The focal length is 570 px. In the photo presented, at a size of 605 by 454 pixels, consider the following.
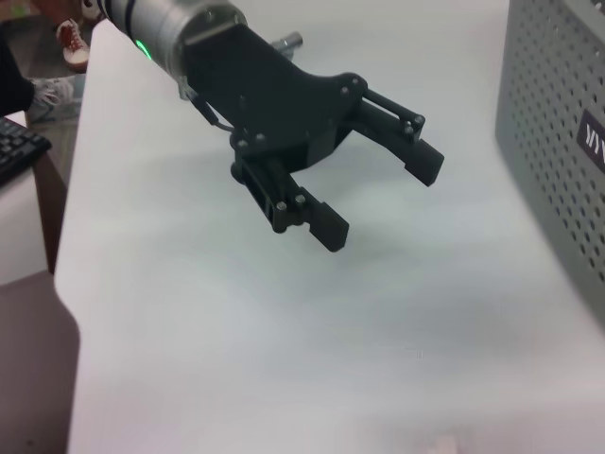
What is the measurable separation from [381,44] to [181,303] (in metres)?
0.333

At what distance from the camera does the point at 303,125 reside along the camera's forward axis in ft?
0.952

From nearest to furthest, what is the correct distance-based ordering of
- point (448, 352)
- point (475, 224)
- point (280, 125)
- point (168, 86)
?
point (280, 125) < point (448, 352) < point (475, 224) < point (168, 86)

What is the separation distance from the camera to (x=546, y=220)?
372 millimetres

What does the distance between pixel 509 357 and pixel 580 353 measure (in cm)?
4.0

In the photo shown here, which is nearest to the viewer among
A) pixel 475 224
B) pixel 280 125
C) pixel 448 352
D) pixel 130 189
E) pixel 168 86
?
pixel 280 125

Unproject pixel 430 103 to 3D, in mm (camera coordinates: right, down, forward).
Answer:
(106, -109, 498)

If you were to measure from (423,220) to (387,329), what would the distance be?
9.4 centimetres

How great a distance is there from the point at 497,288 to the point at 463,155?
0.127 metres

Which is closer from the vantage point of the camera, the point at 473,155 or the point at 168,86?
the point at 473,155

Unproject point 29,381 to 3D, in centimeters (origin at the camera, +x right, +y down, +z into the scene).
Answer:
(-39.7, 21.8, 82.5)

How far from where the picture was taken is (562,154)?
334 millimetres

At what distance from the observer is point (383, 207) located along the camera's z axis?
0.424 meters

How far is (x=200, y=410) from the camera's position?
1.099 feet

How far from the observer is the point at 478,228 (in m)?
0.400

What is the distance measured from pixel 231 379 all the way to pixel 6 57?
0.589m

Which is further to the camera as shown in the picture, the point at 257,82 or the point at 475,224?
the point at 475,224

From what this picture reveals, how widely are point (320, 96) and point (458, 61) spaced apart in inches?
11.07

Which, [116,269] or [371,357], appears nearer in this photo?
[371,357]

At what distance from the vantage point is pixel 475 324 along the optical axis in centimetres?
35.1

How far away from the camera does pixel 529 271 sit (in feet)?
1.220

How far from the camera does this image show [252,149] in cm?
28.1

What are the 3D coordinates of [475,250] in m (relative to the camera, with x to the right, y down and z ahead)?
(0.113, 0.014, 0.388)
